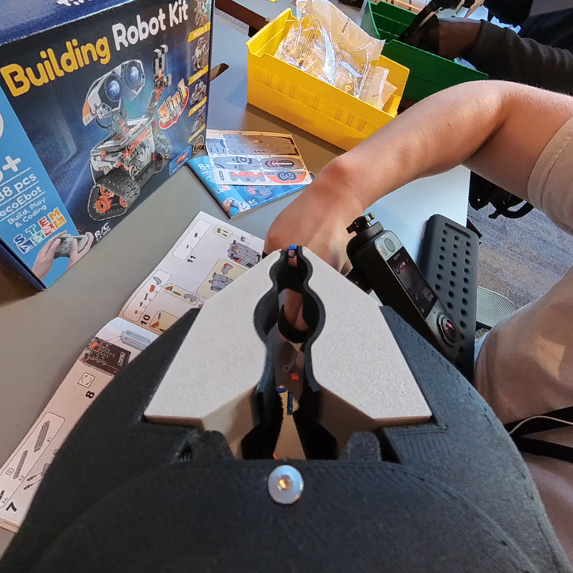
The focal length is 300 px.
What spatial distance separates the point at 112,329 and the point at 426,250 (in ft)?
1.538

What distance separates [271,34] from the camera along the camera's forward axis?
55.3cm

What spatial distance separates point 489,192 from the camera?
1.123 meters

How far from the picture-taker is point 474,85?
0.334 m

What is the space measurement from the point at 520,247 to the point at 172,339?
2.222 meters

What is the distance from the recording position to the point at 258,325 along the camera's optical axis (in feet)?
0.299

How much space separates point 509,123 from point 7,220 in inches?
20.37

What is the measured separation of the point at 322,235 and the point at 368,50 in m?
0.546

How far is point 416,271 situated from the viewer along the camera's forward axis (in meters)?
0.240

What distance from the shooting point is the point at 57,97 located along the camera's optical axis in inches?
8.94

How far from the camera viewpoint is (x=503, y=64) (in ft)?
2.188

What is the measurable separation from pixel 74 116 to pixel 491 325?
28.53 inches

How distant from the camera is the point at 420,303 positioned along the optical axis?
22.5 centimetres

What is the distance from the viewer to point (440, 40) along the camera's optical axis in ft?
2.144

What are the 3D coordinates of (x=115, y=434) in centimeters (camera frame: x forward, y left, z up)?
(6.4, 3.5, -3.1)

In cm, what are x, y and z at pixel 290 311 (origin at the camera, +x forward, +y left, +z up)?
(29.0, -0.4, -2.4)

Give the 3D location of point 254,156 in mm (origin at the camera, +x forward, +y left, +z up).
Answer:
(511, 56, 227)
